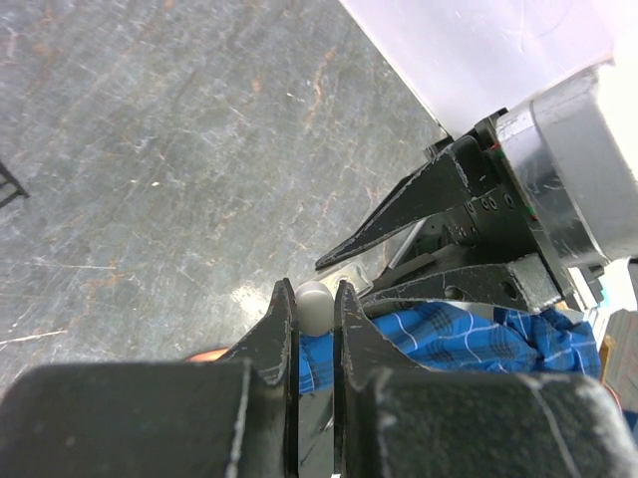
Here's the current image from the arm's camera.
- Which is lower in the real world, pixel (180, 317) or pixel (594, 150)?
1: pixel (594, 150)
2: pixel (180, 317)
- 2
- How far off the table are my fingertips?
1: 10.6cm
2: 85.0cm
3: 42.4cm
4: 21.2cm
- 3
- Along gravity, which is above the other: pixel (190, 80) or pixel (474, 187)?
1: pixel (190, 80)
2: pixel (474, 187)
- 2
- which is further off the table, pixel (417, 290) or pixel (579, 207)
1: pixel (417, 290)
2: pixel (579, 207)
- 2
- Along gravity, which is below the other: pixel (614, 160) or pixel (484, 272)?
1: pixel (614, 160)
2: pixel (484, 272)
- 2
